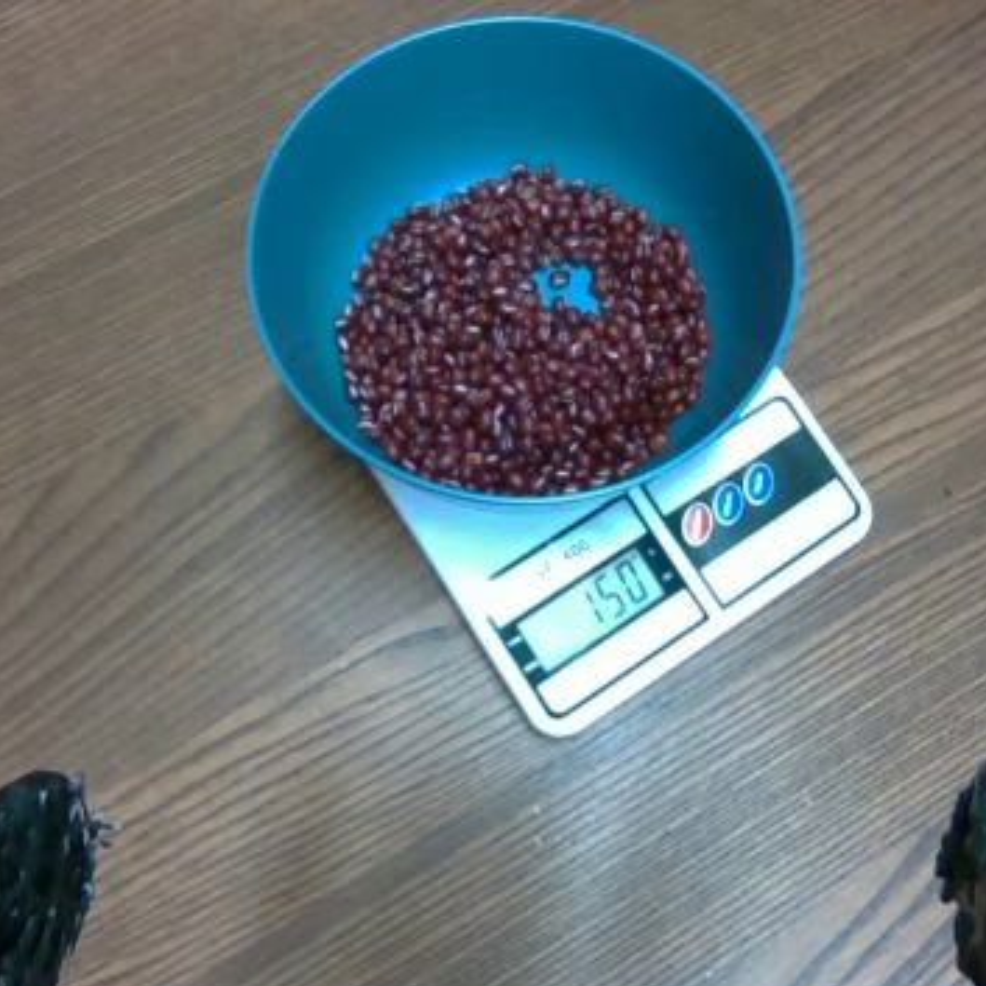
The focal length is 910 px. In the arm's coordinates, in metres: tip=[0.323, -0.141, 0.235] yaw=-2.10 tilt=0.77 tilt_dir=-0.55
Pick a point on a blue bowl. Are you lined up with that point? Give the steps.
Blue bowl: at (501, 93)
Going straight down, the gripper lands at: (512, 809)
Offset right in the image: about -0.007 m
Offset up in the image: about 0.240 m
Image right, in the arm's axes = (cos(yaw), sin(yaw)) = (cos(-2.10), sin(-2.10)) = (-0.505, -0.863)
Image up, in the arm's axes = (-sin(yaw), cos(yaw)) = (0.863, -0.505)
Move = offset right * image right + offset up * image up = -0.007 * (-0.505, -0.863) + 0.240 * (0.863, -0.505) = (0.211, -0.115) m
Goal = tip + move = (0.323, -0.141) + (0.211, -0.115) = (0.534, -0.256) m
Distance to move = sqrt(0.211^2 + (-0.115)^2) = 0.240 m
Lined up (within 0.02 m)? 0.240 >= 0.02, so no
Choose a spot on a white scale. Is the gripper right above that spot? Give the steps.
White scale: at (599, 587)
Going straight down, the gripper lands at: (512, 809)
Offset right in the image: about 0.031 m
Offset up in the image: about 0.077 m
Image right, in the arm's axes = (cos(yaw), sin(yaw)) = (cos(-2.10), sin(-2.10)) = (-0.505, -0.863)
Image up, in the arm's axes = (-sin(yaw), cos(yaw)) = (0.863, -0.505)
Move = offset right * image right + offset up * image up = 0.031 * (-0.505, -0.863) + 0.077 * (0.863, -0.505) = (0.051, -0.066) m
Goal = tip + move = (0.323, -0.141) + (0.051, -0.066) = (0.374, -0.207) m
Distance to move = sqrt(0.051^2 + (-0.066)^2) = 0.083 m
Lined up (within 0.02 m)? 0.083 >= 0.02, so no
